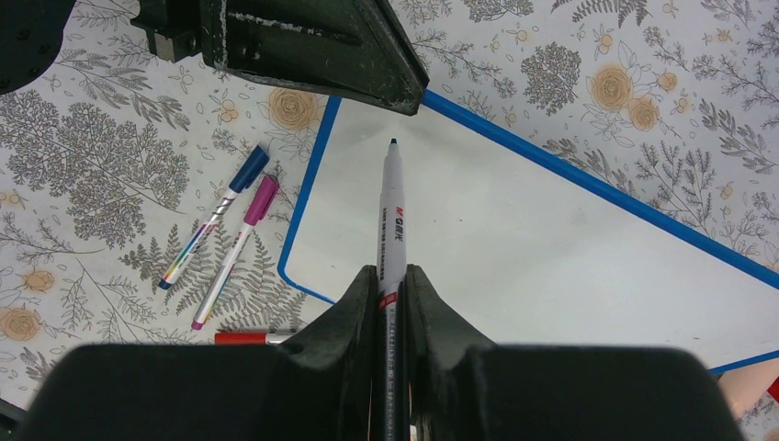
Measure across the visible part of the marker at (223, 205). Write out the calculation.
Actual size ≈ 14.0 cm
Edges: (162, 289), (263, 152)
Apparent size = √((263 − 162)² + (289 − 152)²) = 170 px
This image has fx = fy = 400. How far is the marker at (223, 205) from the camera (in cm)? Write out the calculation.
Distance from the camera = focal length × actual size ÷ apparent size = 400 × 14.0 ÷ 170 = 32.9 cm
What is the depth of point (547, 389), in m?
0.032
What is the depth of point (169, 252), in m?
0.329
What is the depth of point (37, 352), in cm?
32.4
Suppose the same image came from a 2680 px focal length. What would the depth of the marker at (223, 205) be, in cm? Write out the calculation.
Distance from the camera = focal length × actual size ÷ apparent size = 2680 × 14.0 ÷ 170 = 220.7 cm
